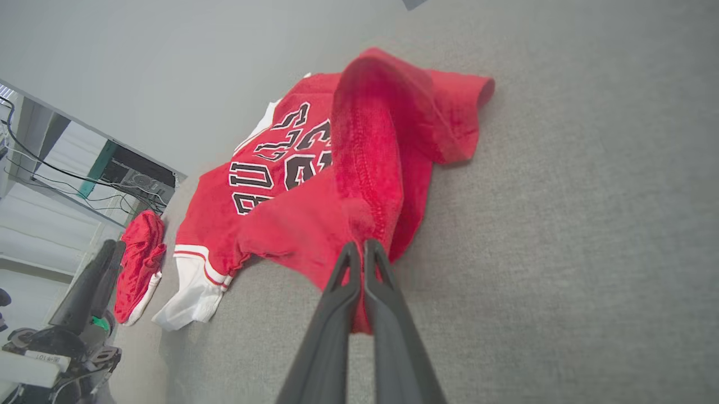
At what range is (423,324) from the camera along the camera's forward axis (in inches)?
6.16

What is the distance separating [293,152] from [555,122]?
0.219 metres

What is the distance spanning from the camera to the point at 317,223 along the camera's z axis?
187 millimetres

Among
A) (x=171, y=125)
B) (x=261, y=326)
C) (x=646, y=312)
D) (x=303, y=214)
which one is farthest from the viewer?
(x=171, y=125)

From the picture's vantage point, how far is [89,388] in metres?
0.234

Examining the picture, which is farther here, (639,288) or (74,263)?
(74,263)

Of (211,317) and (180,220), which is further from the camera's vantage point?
(180,220)

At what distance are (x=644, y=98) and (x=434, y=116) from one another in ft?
0.340

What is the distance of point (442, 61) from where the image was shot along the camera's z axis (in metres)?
0.235

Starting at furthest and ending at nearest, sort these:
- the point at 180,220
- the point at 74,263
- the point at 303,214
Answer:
the point at 74,263 → the point at 180,220 → the point at 303,214

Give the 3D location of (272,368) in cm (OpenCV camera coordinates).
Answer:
(-6.8, 11.4, 21.6)

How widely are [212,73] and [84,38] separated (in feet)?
0.933

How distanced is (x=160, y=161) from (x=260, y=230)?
3.186 feet

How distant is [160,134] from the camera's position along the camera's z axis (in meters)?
0.849

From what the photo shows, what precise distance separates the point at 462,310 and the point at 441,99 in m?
0.125

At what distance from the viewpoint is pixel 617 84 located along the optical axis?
14.2 centimetres

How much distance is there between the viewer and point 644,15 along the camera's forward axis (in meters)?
0.147

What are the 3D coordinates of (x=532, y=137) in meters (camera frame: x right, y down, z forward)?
(0.100, -0.050, 0.157)

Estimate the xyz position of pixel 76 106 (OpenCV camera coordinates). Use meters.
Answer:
(-0.803, -0.337, 0.750)

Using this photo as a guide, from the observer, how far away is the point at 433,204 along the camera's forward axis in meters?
0.177

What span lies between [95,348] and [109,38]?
728mm

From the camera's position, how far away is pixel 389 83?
138 mm

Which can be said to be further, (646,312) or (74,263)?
(74,263)
